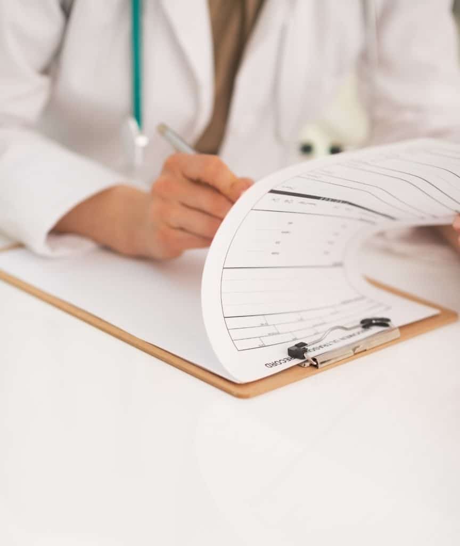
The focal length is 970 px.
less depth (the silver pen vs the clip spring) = The clip spring.
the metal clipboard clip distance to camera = 31.1 inches.
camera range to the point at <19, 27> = 44.2 inches.
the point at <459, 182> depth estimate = 31.0 inches.
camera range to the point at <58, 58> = 49.0 inches.
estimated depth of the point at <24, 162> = 41.9 inches.
